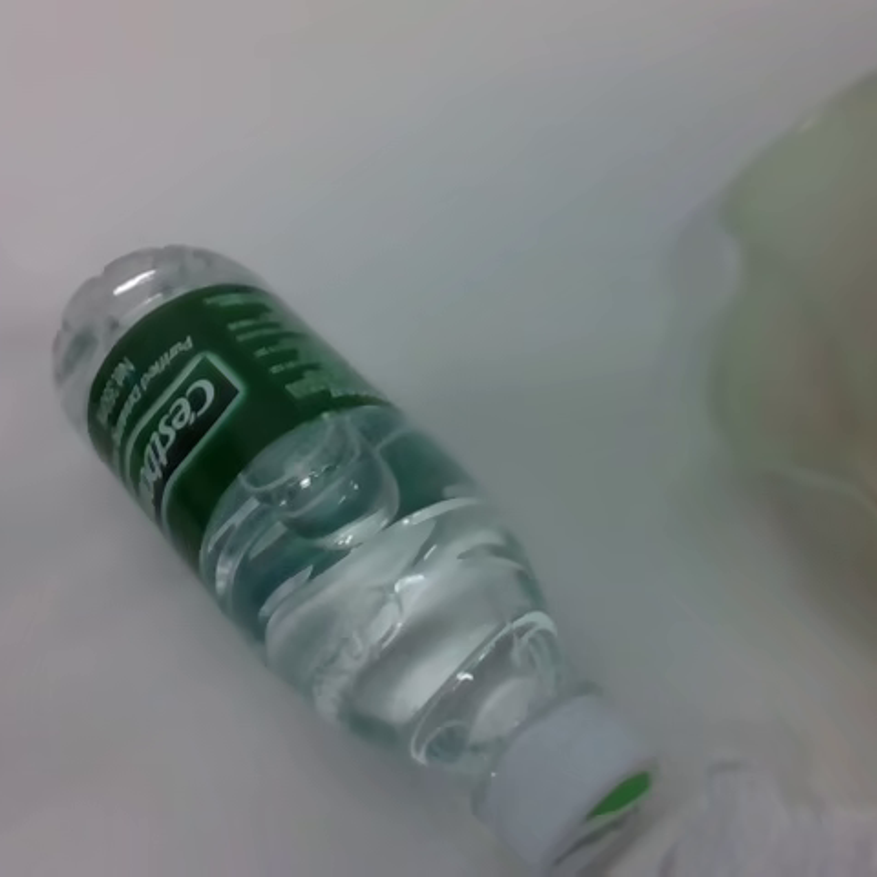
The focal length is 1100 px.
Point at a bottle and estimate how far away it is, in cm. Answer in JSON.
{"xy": [335, 534], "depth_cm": 22.0}
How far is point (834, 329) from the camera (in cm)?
28.2
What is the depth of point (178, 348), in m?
0.25
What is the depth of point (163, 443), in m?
0.24
